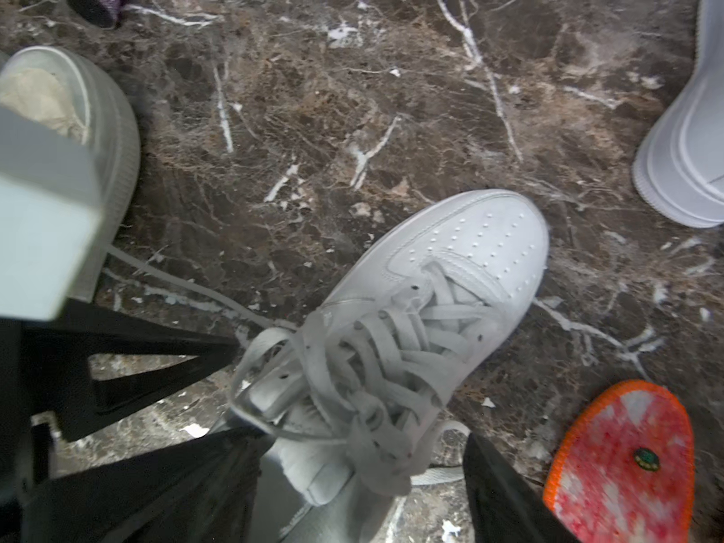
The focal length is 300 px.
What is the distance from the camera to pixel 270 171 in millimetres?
257

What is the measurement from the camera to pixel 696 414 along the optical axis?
206mm

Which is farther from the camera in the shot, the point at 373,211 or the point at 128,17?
the point at 128,17

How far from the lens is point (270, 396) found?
0.370 ft

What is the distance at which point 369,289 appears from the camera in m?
0.18

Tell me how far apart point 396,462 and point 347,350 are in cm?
4.2

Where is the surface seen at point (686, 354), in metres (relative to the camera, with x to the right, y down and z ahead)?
(0.225, 0.054, 0.214)

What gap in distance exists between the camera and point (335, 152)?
0.26 m

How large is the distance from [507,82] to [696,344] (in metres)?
0.23

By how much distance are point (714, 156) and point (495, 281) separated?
155 mm

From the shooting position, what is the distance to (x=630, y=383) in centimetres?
20.5

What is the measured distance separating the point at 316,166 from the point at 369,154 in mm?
45

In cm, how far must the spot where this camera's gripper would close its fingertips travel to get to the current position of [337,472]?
3.1

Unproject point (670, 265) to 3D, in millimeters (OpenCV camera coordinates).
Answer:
(226, -4, 227)

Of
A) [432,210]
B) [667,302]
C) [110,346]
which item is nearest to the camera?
[110,346]

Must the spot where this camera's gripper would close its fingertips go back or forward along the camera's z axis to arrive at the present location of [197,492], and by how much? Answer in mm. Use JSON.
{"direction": "back", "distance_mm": 24}

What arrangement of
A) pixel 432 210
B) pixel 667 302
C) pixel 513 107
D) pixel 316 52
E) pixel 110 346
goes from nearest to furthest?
pixel 110 346 → pixel 432 210 → pixel 667 302 → pixel 513 107 → pixel 316 52

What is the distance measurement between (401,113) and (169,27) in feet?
0.78

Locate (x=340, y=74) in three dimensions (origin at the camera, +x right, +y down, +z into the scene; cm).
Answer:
(-2.0, -16.2, 27.3)

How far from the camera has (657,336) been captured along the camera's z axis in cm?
21.7

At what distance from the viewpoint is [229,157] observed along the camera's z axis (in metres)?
0.26

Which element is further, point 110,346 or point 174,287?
point 174,287

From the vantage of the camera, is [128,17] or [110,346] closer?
[110,346]

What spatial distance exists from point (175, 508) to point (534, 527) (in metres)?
0.08

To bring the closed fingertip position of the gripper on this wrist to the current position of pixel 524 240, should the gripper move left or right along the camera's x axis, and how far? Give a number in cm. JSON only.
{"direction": "right", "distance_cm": 9.6}

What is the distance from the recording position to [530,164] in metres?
0.25

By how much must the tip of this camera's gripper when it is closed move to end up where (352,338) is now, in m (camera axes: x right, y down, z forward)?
(-0.003, -0.027, 0.031)
